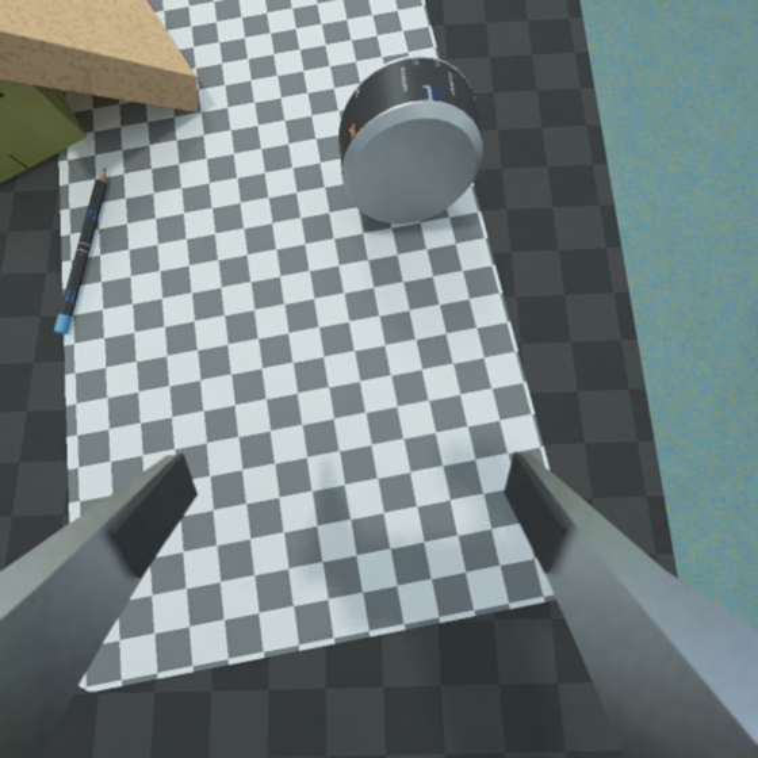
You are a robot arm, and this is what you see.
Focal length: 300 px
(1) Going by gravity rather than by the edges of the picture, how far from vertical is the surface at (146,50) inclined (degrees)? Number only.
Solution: 56
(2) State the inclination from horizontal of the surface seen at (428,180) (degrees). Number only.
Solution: 90
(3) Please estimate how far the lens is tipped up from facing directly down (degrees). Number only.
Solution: 9
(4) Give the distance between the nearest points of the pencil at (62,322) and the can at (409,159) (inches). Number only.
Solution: 7.6
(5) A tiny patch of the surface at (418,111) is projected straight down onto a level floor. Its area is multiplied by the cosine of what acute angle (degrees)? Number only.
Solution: 47
